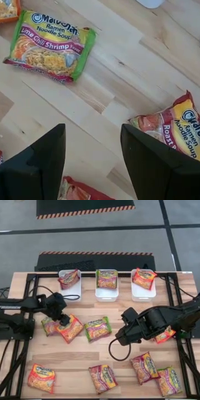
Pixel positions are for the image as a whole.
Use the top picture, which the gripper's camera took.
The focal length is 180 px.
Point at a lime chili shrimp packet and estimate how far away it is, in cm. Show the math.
Position in the image: (50, 47)
Endpoints: (14, 34), (87, 59)
Size in the image = √((87 - 14)² + (59 - 34)²) = 77 px
Physical size ≈ 14.5 cm
Depth = focal length × physical size / size in the image = 180 × 14.5 / 77 = 33.9 cm
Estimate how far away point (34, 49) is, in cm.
32.6
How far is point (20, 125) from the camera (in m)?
0.349
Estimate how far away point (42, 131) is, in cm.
34.8
